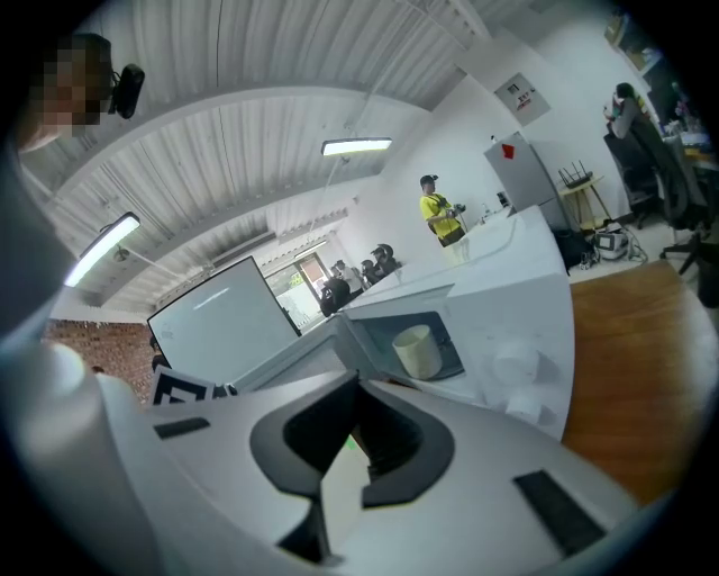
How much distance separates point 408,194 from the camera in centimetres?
311.9

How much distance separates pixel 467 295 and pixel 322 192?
372.9 centimetres

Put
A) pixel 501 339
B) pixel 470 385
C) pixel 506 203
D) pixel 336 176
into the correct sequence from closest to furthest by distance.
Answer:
pixel 501 339, pixel 470 385, pixel 506 203, pixel 336 176

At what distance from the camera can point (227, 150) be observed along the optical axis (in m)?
1.211

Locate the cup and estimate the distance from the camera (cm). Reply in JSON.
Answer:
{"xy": [418, 350], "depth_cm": 29.2}

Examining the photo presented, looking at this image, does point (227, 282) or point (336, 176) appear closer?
point (227, 282)

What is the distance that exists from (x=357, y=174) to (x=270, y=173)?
1843mm

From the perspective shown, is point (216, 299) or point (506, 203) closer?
point (216, 299)

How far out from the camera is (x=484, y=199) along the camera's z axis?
7.024ft

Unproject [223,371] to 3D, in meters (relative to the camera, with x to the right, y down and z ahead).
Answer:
(-1.142, 0.708, 1.092)

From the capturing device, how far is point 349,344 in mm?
425

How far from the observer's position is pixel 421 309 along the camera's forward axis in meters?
0.212

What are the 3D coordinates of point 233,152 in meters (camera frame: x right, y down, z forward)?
(-1.374, -1.446, 1.281)

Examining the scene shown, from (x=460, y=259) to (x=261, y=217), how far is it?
136.02 inches

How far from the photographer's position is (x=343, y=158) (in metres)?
2.090

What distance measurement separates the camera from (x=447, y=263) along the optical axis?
0.790 feet

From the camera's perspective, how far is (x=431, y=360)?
291 mm

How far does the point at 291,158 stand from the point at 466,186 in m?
2.688
